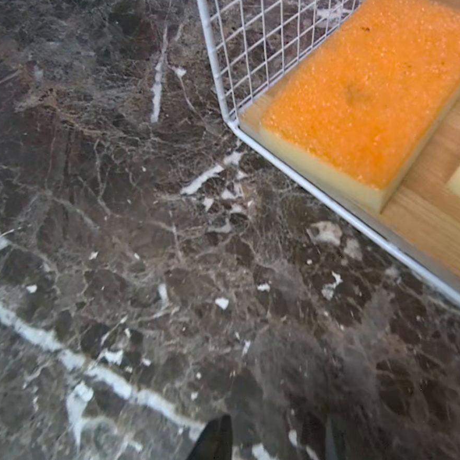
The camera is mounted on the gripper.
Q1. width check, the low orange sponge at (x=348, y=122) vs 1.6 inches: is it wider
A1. yes

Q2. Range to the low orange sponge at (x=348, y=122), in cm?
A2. 16.4 centimeters

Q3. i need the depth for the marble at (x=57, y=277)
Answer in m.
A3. 0.174 meters

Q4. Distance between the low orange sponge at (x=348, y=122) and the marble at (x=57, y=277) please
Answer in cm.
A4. 15.7 centimeters

